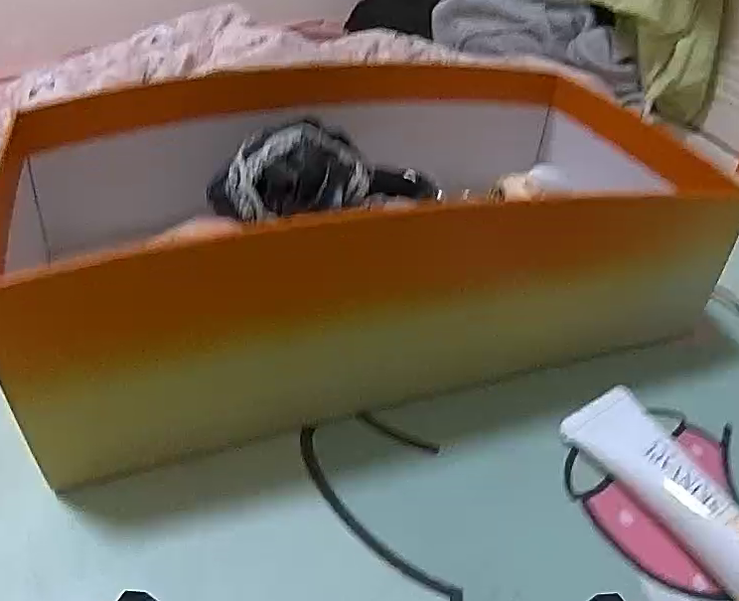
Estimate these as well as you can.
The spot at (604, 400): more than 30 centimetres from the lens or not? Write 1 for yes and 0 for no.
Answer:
0
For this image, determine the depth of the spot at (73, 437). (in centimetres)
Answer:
13.5
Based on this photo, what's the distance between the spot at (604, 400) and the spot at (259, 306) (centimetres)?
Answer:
11.2
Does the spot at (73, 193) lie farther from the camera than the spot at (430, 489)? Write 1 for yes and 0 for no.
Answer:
1
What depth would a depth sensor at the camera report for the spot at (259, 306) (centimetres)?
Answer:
13.6
